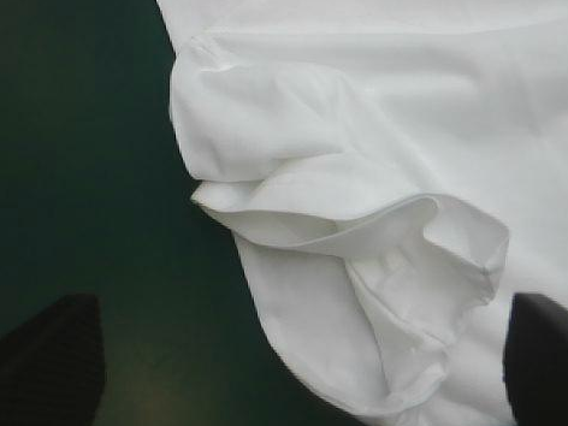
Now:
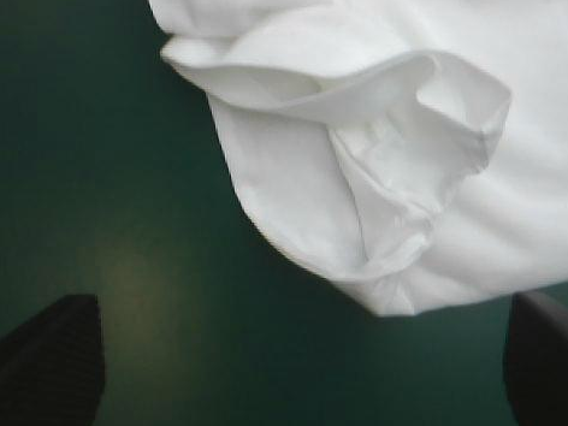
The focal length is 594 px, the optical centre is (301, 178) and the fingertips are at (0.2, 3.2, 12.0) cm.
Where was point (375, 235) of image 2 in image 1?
[395, 365]
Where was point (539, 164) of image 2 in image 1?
[543, 291]
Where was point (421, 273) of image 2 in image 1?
[441, 403]
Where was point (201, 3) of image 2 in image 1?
[227, 153]
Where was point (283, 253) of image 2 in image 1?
[308, 387]
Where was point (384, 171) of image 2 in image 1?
[399, 302]
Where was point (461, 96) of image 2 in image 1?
[464, 233]
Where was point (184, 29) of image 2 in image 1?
[212, 176]
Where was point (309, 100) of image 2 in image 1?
[327, 239]
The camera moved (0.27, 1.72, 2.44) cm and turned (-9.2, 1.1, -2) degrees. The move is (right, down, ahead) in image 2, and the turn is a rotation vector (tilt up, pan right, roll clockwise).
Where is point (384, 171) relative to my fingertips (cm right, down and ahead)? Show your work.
Same point in image 1: (399, 302)
Lens distortion: small
Corrected for the turn = (399, 302) rotated by (9.2, -1.1, 2) degrees = (383, 208)
Shift in y = 208 - 171 = 37 px
Pixels from centre = 208 - 178 = 30 px
Depth = (focal length * move down - pixels from centre * move ahead) / shift = (594 * 1.72 - 30 * 2.44) / 37 = (1021.68 - 73.2) / 37 = 948.48 / 37 = 25.6 cm
Right of the camera = (x - centre x) * depth / focal length = (384 - 301) * 25.6 / 594 = 3.6 cm
Down from the camera = (y - centre y) * depth / focal length = (171 - 178) * 25.6 / 594 = -0.3 cm
Offset = (right, down, depth) - fingertips = (3.6, -0.3, 25.6) - (0.2, 3.2, 12.0) = (3.4, -3.5, 13.6) cm
Between the fingers? no
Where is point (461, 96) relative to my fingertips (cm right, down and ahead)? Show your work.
Same point in image 1: (464, 233)
Lens distortion: small
Corrected for the turn = (464, 233) rotated by (9.2, -1.1, 2) degrees = (451, 143)
Shift in y = 143 - 96 = 47 px
Pixels from centre = 143 - 178 = -35 px
Depth = (focal length * move down - pixels from centre * move ahead) / shift = (594 * 1.72 - (-35) * 2.44) / 47 = (1021.68 - (-85.4)) / 47 = 1107.08 / 47 = 23.6 cm
Right of the camera = (x - centre x) * depth / focal length = (461 - 301) * 23.6 / 594 = 6.4 cm
Down from the camera = (y - centre y) * depth / focal length = (96 - 178) * 23.6 / 594 = -3.3 cm
Offset = (right, down, depth) - fingertips = (6.4, -3.3, 23.6) - (0.2, 3.2, 12.0) = (6.2, -6.5, 11.6) cm
Between the fingers? no
